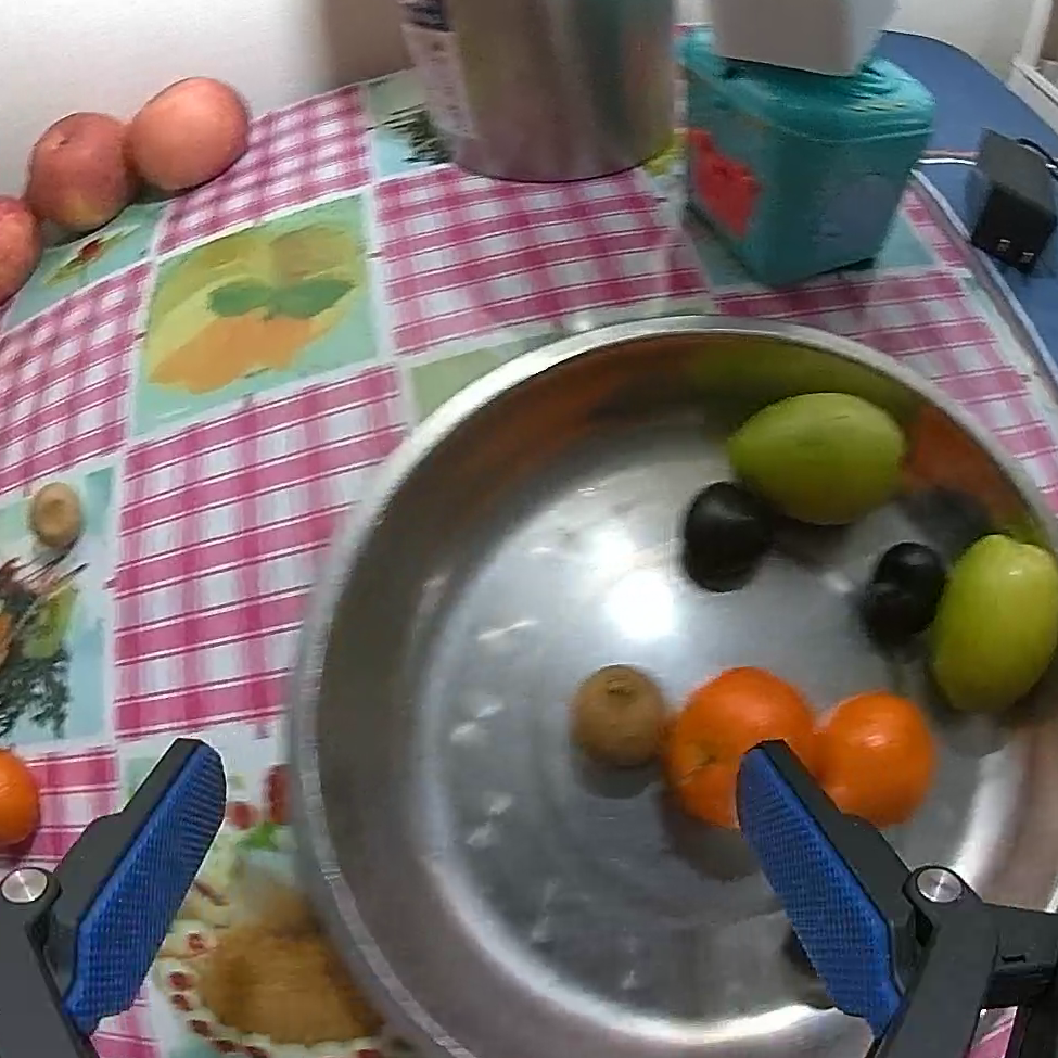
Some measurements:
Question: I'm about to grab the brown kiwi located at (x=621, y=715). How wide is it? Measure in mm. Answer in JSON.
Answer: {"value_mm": 27}

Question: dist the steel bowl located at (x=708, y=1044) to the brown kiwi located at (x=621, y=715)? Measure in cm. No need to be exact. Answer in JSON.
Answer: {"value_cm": 10}

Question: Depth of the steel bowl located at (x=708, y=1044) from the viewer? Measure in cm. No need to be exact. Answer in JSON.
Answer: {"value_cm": 14}

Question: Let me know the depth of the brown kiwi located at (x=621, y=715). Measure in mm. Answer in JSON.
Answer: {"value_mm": 165}

